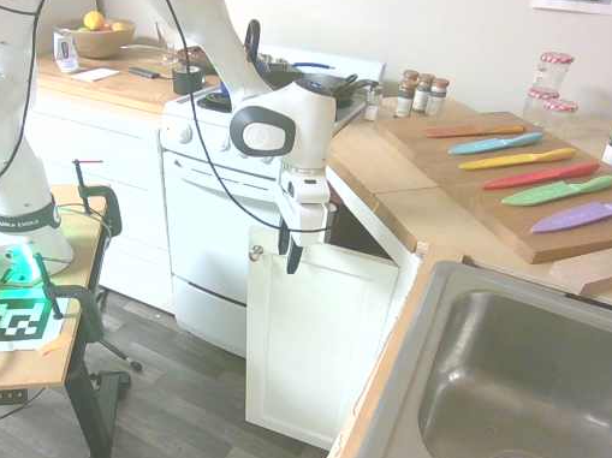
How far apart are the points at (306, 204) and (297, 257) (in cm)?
13.8
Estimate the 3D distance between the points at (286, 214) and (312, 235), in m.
0.10
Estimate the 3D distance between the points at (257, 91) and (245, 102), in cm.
6.1
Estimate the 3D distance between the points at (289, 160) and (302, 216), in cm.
10.2
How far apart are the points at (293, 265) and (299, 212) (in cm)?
15.1
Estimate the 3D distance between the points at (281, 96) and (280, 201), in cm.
22.5
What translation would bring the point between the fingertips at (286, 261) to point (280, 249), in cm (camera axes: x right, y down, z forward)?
-1.2, -2.6, 1.8
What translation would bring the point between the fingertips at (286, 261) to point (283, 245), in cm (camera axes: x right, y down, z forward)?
-0.7, -3.3, 1.4
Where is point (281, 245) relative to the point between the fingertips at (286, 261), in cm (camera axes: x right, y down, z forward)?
-0.9, -3.3, 1.3
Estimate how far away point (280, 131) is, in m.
0.77
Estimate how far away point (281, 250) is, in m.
0.99
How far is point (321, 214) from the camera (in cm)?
81.3
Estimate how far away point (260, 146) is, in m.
0.78
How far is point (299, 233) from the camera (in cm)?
82.1
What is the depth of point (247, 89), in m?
0.84
